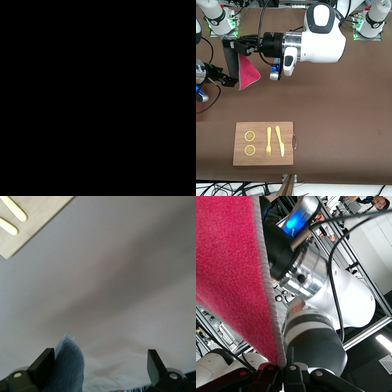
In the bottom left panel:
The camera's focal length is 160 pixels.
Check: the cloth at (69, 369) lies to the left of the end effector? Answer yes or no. yes
